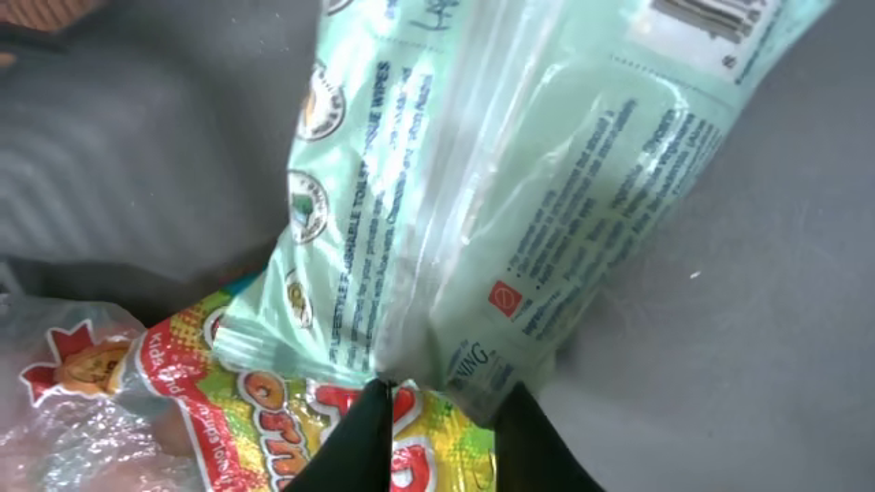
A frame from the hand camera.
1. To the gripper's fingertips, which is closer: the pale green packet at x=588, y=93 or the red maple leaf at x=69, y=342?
pale green packet
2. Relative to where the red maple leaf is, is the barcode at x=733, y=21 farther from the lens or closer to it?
closer
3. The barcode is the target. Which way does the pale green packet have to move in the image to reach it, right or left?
right
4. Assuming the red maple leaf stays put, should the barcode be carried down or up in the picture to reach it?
down
